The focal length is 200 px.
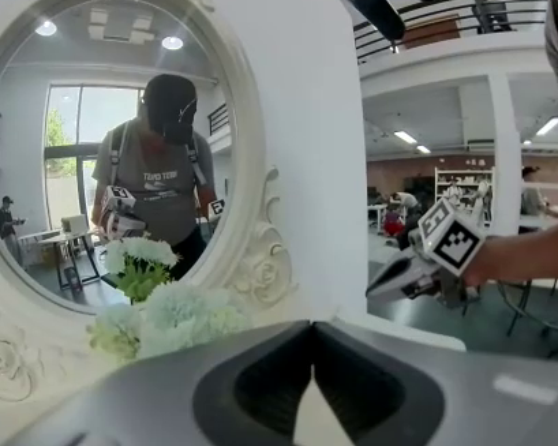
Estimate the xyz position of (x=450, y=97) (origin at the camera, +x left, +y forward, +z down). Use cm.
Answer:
(-250.4, 214.4, -190.3)

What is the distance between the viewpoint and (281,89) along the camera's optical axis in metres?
0.469

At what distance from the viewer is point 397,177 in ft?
16.270

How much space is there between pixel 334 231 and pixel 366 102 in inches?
120.28

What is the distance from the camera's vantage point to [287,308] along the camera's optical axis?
47.8 cm

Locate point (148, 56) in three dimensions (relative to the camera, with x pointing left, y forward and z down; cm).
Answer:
(24.3, 28.1, -29.3)

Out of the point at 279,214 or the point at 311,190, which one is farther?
the point at 311,190

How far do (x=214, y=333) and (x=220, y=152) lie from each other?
34.8 centimetres

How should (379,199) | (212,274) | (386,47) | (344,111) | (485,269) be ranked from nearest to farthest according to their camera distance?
(485,269) < (212,274) < (344,111) < (386,47) < (379,199)

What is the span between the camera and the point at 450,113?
8.704 feet

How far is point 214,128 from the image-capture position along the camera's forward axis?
0.390 meters

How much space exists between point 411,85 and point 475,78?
808 mm

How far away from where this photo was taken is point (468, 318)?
1.306 m

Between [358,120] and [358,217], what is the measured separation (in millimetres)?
443

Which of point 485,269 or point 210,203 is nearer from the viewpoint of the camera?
point 485,269

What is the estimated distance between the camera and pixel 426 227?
254 mm

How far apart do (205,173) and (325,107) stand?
0.474 metres

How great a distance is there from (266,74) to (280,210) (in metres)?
0.334

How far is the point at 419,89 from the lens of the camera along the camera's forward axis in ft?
6.814

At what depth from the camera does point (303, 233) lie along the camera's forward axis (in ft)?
1.871

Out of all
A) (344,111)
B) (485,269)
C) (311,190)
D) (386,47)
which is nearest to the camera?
(485,269)

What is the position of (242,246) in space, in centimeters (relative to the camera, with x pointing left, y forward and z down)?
(7.4, 41.1, 4.6)

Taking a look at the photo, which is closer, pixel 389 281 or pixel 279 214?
pixel 389 281
